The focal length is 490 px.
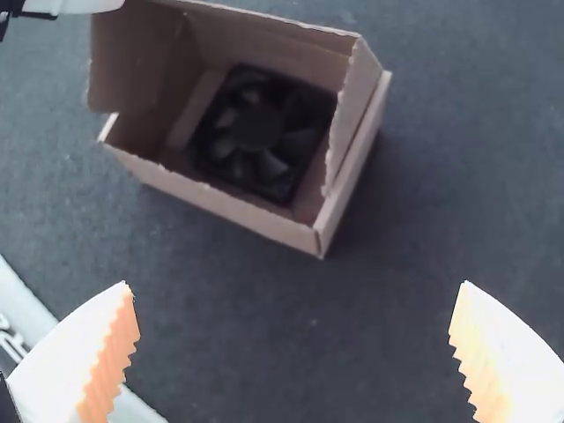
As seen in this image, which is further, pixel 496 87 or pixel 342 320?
pixel 496 87

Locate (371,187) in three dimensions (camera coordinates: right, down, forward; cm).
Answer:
(6.7, -2.8, 39.1)

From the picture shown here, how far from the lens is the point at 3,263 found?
0.401m

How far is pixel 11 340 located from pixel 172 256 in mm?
180

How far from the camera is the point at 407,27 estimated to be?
43.0 cm

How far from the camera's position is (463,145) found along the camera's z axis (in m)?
0.395

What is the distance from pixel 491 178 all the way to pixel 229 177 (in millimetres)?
221

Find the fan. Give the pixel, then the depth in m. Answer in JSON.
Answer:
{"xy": [256, 132], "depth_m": 0.376}

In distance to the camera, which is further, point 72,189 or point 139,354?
point 72,189

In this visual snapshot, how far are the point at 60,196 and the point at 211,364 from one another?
0.691 feet

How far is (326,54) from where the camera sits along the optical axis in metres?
0.334

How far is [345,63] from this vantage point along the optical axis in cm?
33.5

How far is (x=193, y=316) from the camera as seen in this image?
0.374 meters

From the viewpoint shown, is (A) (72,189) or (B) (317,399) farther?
(A) (72,189)

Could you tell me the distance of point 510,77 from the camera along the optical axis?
0.410 m

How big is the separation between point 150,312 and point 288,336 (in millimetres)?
114

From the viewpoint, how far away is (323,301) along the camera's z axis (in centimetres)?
37.0

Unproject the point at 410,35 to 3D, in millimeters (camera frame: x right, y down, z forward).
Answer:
(118, -181, 427)
